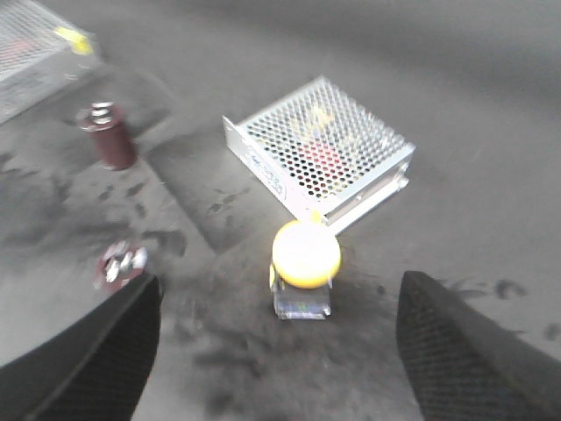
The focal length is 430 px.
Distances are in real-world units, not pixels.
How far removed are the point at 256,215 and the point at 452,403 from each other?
266mm

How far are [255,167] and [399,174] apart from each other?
0.389ft

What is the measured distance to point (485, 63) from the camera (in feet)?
1.503

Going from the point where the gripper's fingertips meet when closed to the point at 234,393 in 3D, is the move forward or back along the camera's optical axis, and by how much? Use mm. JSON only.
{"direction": "forward", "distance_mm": 155}

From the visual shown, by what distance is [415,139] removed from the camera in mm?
397

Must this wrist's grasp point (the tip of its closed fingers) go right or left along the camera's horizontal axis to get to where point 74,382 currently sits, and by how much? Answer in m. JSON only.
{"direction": "left", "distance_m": 0.034}

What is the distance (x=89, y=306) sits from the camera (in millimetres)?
305

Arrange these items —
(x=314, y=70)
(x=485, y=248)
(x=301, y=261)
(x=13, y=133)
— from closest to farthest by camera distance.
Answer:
(x=301, y=261) < (x=485, y=248) < (x=13, y=133) < (x=314, y=70)

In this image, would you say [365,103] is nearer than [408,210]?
No

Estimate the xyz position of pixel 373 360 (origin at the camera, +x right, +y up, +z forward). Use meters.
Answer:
(0.062, -0.108, 0.288)

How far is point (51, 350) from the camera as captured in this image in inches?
3.12

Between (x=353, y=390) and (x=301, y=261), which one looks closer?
(x=301, y=261)

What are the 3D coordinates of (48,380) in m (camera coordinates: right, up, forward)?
(-0.037, -0.029, 0.069)

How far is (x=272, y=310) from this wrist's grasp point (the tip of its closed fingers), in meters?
0.191

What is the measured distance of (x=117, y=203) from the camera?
1.161 feet

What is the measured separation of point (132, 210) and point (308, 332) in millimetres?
170

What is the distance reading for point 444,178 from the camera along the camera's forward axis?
1.223ft

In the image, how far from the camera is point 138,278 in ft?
0.364

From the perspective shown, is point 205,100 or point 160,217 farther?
point 205,100

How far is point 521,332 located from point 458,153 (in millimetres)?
160

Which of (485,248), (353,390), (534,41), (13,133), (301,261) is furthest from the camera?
(534,41)

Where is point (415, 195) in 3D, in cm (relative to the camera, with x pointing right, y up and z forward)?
(11.3, 0.1, 36.2)

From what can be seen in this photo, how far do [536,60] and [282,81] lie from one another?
0.272 m

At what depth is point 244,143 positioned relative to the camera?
1.142ft

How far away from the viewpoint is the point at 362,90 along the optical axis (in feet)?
1.415

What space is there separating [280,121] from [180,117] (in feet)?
0.360

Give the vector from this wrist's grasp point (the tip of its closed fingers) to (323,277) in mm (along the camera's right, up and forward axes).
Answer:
(24, -15, 121)
